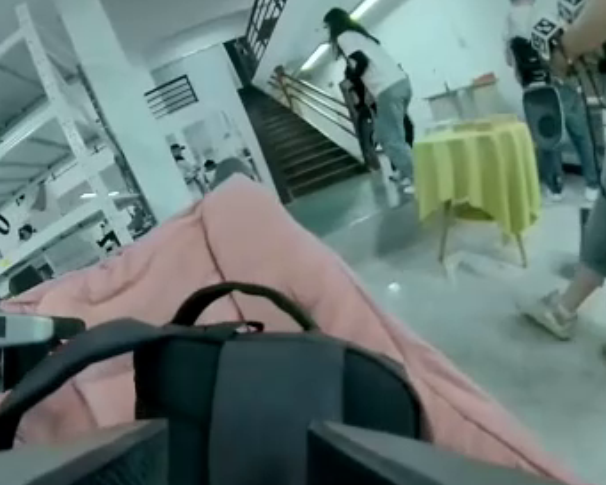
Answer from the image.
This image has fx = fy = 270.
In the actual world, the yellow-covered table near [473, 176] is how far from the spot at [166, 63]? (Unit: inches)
about 322.9in

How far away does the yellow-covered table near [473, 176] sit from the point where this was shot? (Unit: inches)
about 46.5in

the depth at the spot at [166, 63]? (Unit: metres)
about 6.299m

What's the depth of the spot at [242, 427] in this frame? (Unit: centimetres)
about 13.3cm

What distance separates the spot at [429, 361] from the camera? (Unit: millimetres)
about 294mm

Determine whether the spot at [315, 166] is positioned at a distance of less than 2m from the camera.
no

